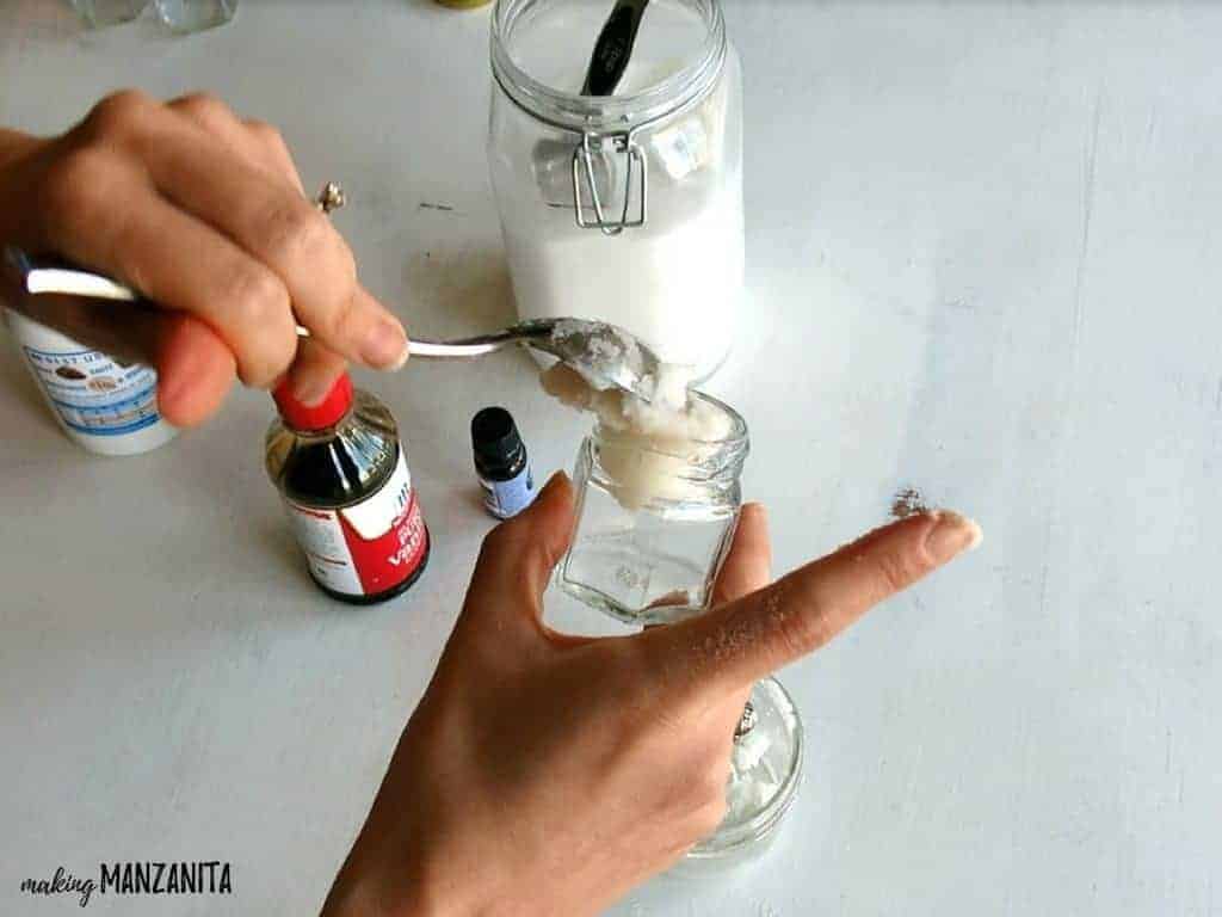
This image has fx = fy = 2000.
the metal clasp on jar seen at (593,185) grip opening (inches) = 1.2
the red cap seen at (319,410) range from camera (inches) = 31.1
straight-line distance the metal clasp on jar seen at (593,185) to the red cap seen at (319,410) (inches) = 5.8
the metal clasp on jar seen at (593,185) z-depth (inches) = 32.7
